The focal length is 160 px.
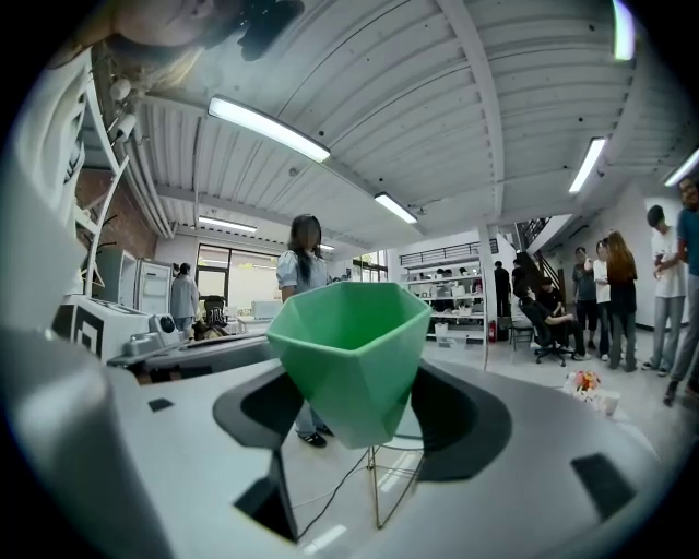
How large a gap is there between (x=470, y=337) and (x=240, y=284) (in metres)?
6.58

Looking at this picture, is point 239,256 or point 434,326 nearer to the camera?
point 434,326

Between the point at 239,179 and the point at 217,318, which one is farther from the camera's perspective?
the point at 217,318

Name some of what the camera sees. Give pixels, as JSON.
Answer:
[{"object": "cup", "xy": [351, 347]}]

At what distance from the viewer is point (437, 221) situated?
13.122ft

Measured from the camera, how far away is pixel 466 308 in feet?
10.63

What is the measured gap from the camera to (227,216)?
338.0cm

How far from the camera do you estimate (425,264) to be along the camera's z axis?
4142mm

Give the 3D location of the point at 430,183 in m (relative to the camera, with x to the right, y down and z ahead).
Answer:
(1.390, -1.679, 2.540)

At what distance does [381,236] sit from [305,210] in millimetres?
2552

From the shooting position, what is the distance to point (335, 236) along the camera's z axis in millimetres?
4780

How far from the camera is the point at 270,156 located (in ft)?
6.28

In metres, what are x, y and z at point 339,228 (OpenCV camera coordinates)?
(-0.380, -1.392, 4.507)

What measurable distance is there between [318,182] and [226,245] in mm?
4088

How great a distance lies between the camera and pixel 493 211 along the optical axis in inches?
124.25

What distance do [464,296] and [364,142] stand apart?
354.7 cm

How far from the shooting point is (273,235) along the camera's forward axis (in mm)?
4784

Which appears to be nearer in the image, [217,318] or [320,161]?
[320,161]
